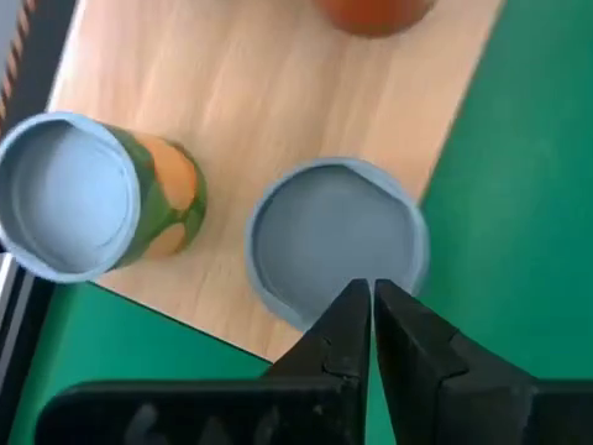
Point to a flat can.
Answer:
(337, 242)

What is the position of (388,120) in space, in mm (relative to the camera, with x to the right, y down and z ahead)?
(45, -49, 190)

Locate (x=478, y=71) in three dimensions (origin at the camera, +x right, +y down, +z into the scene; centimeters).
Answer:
(10.5, -8.7, 22.1)

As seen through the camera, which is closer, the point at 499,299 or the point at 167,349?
the point at 499,299

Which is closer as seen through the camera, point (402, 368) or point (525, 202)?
point (402, 368)

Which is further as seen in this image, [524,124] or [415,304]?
[524,124]

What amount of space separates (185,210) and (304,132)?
6.8 centimetres

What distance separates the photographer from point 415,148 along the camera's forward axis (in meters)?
0.189

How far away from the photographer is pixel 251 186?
8.12 inches

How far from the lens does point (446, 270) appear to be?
0.759 feet

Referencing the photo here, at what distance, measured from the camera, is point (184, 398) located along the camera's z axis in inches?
1.41

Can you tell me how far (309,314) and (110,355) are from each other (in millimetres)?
197

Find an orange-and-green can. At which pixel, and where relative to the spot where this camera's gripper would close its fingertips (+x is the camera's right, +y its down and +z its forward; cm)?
[87, 197], offset (-10.4, -3.0, 5.9)

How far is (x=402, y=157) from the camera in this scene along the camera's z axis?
190mm

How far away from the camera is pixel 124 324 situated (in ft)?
0.914

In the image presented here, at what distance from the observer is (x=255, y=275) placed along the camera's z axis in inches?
5.79

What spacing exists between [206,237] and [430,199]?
0.128 metres

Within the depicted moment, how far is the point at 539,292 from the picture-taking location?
221 millimetres

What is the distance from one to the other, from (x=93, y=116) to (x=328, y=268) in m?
0.158
